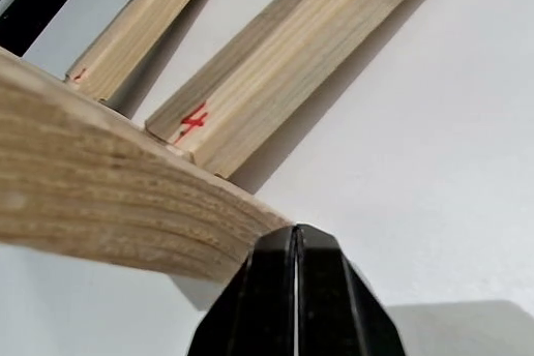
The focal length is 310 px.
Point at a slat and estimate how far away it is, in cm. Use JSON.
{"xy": [64, 177], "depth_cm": 6.6}
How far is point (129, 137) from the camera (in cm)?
7.2
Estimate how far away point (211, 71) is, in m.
0.139
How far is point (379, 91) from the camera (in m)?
0.124
